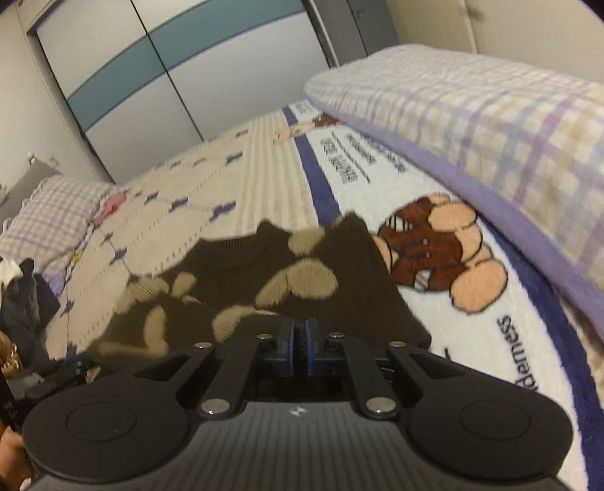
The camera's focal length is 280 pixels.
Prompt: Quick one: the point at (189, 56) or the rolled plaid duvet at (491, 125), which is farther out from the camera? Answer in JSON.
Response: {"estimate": "point at (189, 56)"}

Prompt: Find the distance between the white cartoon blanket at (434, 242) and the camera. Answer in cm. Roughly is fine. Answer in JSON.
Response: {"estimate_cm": 27}

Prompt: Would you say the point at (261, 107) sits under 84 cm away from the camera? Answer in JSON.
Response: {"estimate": false}

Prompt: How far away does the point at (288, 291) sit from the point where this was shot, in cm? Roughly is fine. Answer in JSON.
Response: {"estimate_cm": 25}

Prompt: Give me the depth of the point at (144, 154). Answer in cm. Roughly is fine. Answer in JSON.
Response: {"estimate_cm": 156}

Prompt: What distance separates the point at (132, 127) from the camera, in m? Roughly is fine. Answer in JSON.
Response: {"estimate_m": 1.43}

